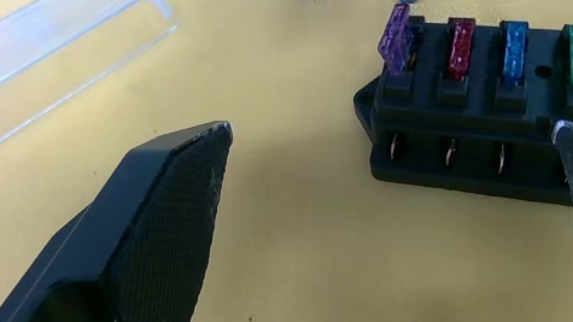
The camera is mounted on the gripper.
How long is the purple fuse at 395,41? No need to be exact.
Somewhere around 21 mm.

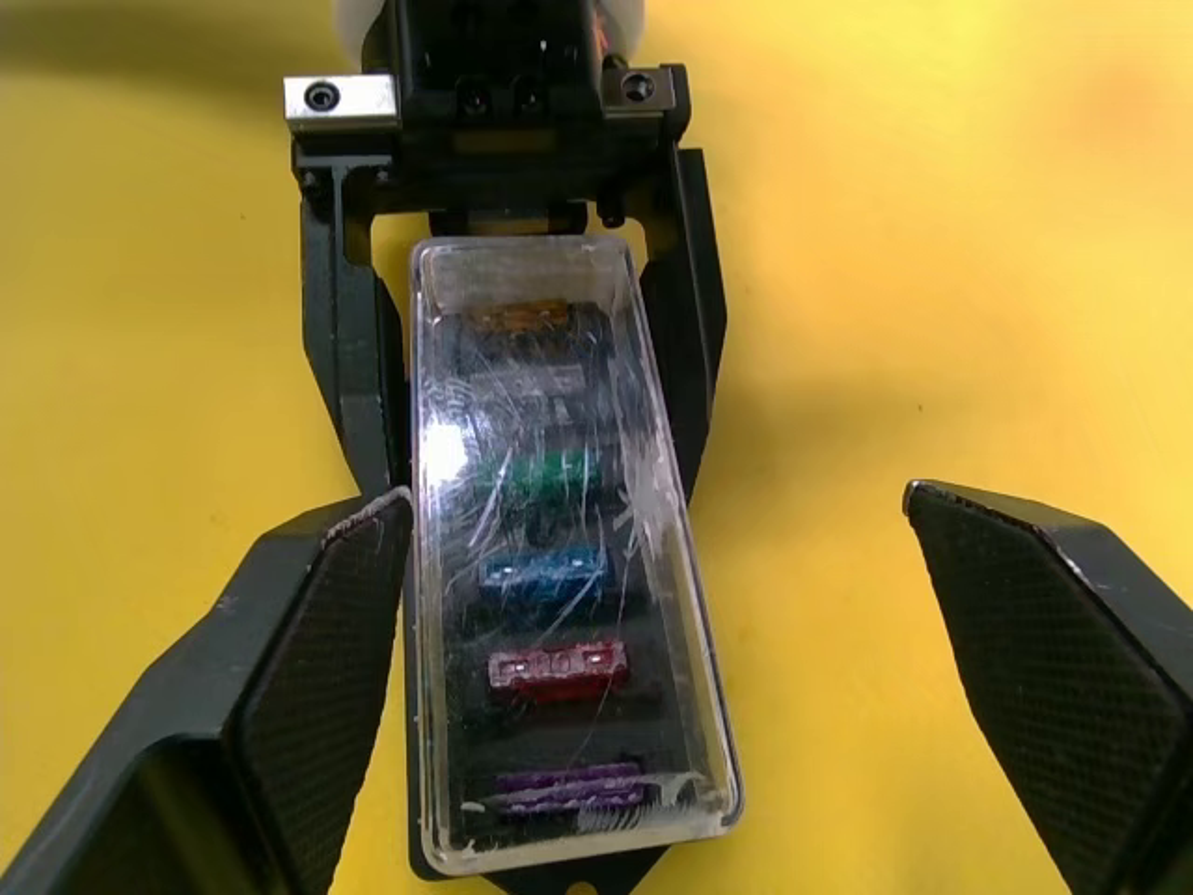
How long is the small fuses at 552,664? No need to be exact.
Somewhere around 20 mm.

